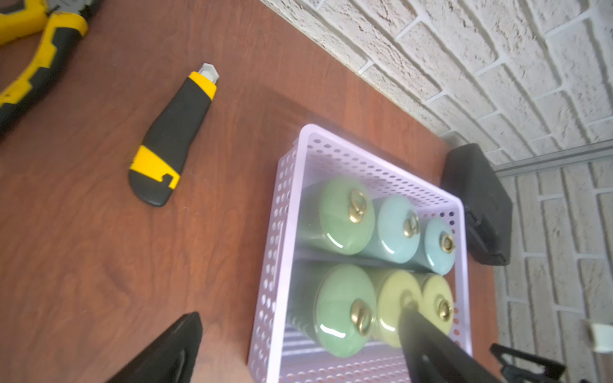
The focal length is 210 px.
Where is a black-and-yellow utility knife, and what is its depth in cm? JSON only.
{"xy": [154, 173], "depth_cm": 19.7}
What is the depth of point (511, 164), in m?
0.656
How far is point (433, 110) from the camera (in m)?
0.502
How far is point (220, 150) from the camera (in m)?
0.249
